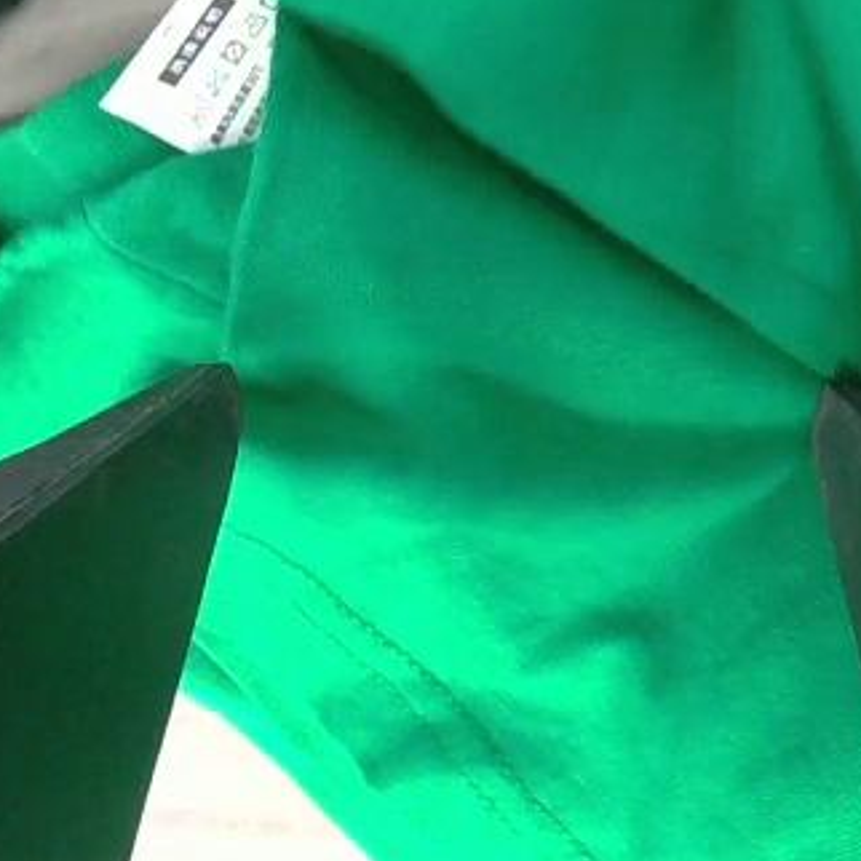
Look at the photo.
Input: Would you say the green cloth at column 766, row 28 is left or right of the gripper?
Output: Right
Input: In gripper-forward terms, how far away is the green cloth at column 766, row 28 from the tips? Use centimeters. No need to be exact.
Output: Around 3 cm
